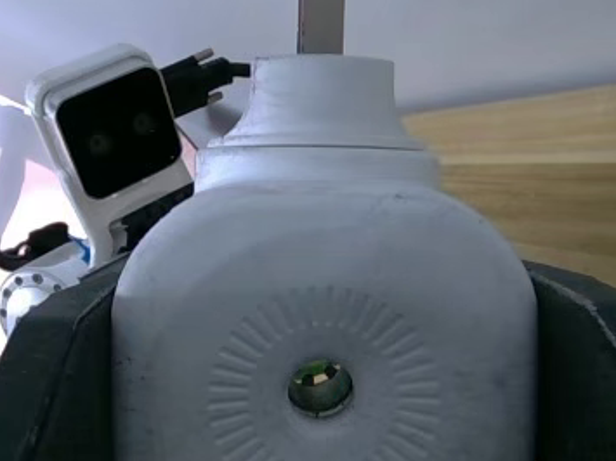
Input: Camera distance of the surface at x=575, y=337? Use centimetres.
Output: Close to 8.1 centimetres.
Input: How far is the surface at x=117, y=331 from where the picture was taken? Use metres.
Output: Depth: 0.085 metres.
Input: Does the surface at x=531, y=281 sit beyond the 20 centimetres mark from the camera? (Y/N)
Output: N.
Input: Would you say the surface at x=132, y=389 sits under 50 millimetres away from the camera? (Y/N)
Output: N.
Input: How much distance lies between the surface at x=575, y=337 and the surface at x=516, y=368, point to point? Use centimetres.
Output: roughly 0.9 centimetres
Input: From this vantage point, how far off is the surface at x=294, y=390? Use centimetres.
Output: Its depth is about 8.9 centimetres.
